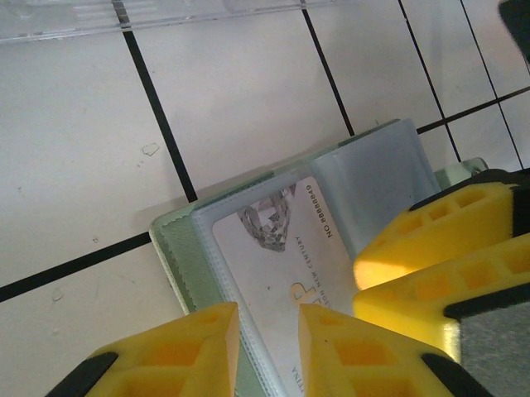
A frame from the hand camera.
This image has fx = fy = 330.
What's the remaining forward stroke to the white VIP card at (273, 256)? 3.7 cm in the pointing direction.
